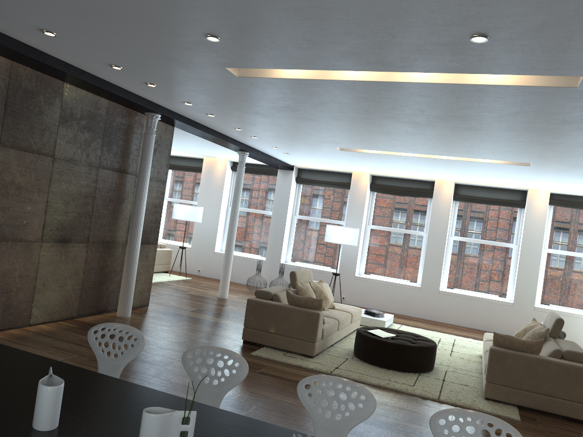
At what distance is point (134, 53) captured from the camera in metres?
4.73

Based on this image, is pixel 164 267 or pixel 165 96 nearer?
pixel 165 96

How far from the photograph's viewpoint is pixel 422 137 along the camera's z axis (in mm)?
6696

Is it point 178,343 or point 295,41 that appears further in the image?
point 178,343

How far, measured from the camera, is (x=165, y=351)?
5673 mm

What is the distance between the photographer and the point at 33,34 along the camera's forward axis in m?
4.58

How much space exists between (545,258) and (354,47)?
27.4 feet

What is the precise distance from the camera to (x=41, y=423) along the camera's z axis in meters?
1.86

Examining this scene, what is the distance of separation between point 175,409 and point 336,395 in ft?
2.82

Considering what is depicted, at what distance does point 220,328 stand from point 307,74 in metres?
3.99

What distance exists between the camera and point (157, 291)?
31.4 ft

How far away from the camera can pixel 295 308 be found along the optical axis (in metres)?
6.31

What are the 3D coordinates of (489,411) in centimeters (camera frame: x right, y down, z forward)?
(200, 195, 512)

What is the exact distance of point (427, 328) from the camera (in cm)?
977

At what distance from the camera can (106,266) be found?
7.01 m

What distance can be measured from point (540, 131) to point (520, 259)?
5.41 meters

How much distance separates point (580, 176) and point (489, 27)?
5.80m

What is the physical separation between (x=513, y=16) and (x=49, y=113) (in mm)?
4979

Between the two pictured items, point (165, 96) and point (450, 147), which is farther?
point (450, 147)

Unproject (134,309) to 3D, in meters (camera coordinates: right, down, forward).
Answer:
(-2.40, 1.39, 7.70)

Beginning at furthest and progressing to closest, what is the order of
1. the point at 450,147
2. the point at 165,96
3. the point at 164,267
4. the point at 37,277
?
the point at 164,267
the point at 450,147
the point at 165,96
the point at 37,277

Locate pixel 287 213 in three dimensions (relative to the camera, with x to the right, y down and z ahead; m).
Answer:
(-0.09, -0.13, 12.04)

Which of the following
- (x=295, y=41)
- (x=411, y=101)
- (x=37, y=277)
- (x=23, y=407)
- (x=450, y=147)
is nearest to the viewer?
(x=23, y=407)
